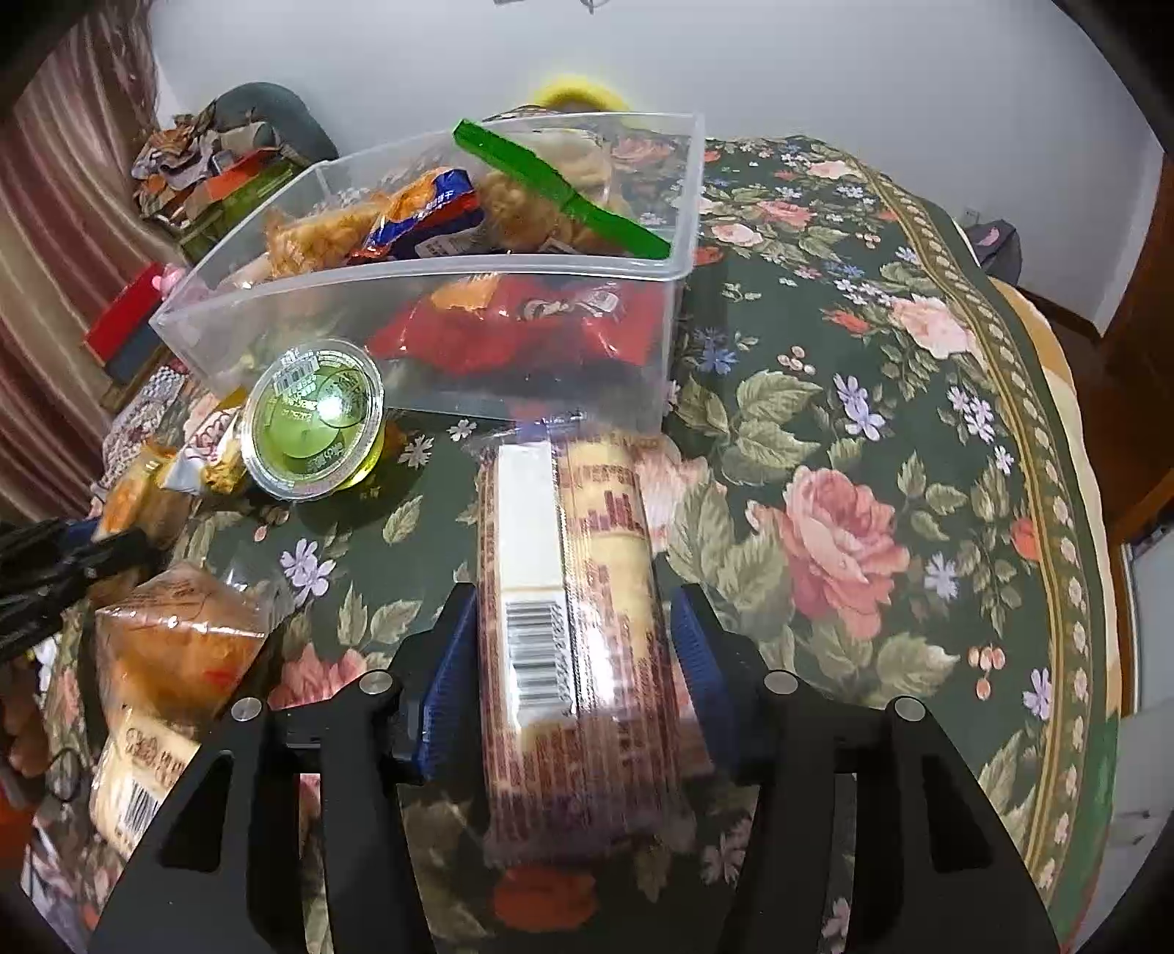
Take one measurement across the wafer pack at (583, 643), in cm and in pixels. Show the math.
Actual size ≈ 4.2 cm
Edges: (478, 647), (662, 641)
Size in the image = √((662 − 478)² + (647 − 641)²) = 184 px
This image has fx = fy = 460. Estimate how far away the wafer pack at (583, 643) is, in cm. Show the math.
Distance = focal length × actual size ÷ size in the image = 460 × 4.2 ÷ 184 = 10.5 cm
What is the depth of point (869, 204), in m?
0.255
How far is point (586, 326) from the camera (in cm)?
11.2
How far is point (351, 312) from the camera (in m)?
0.124
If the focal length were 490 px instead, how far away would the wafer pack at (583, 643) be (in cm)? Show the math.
Distance = focal length × actual size ÷ size in the image = 490 × 4.2 ÷ 184 = 11.2 cm
